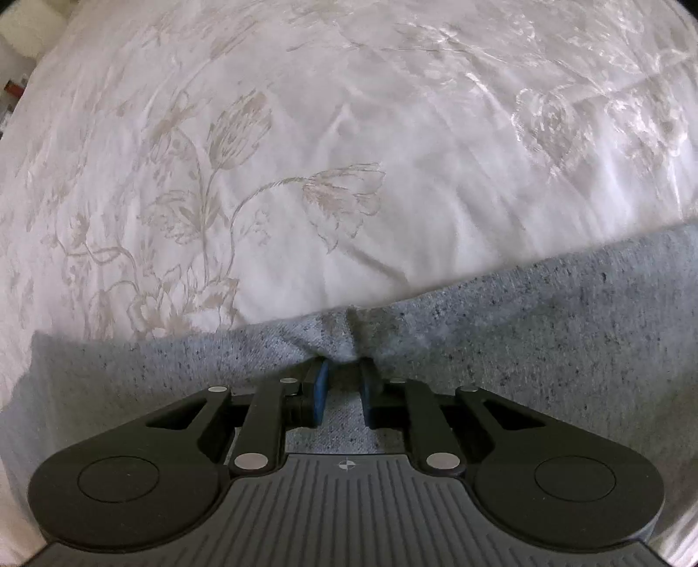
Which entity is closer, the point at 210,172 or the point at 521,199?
the point at 521,199

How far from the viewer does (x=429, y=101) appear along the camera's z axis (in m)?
0.141

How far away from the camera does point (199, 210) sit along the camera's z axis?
0.162 m

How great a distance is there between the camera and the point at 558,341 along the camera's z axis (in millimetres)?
116

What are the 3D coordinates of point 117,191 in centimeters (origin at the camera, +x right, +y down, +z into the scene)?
(-17.5, -7.9, 18.9)

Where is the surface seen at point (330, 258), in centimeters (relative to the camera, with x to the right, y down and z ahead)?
(-0.8, -1.6, 14.1)

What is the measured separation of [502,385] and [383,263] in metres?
0.073

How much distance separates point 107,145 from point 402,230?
0.902 ft

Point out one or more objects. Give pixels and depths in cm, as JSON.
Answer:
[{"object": "bedspread", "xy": [305, 130], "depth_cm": 15.3}]

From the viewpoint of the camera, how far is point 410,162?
0.455ft

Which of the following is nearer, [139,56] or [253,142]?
[253,142]

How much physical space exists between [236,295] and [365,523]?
12.5 centimetres

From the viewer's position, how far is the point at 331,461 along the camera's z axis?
0.062 metres

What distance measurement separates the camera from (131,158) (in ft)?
0.625

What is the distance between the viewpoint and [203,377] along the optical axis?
0.474 feet

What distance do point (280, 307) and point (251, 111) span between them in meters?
0.120

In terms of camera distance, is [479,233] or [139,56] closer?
[479,233]

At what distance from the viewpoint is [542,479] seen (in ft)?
0.159
